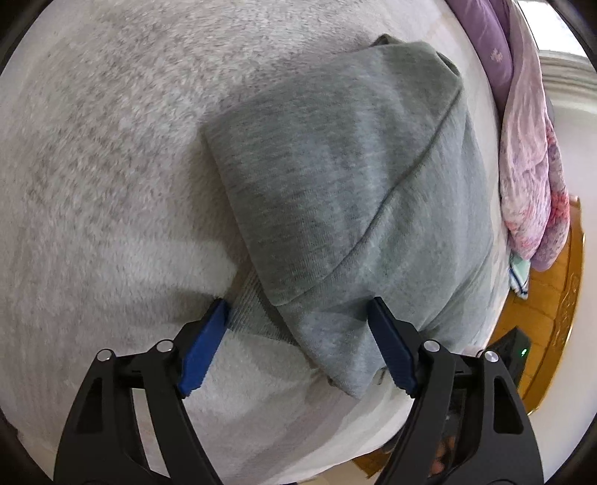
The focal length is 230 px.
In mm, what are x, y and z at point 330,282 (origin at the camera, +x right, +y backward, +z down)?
(14, -96, 19)

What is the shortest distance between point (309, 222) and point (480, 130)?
314 mm

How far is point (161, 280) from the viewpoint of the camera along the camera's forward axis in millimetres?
74

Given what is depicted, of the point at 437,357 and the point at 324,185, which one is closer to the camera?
the point at 437,357

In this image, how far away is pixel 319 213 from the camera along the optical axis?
3.44 inches

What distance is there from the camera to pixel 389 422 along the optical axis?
0.293 metres

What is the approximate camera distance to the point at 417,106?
3.81 inches

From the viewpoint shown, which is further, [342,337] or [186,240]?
[342,337]

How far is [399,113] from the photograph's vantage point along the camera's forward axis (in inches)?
3.68

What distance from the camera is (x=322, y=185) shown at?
0.086 meters

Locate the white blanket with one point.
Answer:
(93, 168)

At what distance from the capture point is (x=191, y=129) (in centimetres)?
6.7

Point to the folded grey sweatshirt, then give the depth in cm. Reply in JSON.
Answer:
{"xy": [347, 194], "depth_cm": 9.1}

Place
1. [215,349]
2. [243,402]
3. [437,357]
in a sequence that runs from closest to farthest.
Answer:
[437,357], [215,349], [243,402]

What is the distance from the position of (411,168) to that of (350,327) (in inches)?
3.45

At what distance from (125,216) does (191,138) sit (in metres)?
0.036

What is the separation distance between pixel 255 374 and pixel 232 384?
0.015 meters

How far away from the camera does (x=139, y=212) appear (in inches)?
2.55

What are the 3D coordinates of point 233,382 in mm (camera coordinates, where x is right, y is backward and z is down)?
(-35, -102, 78)
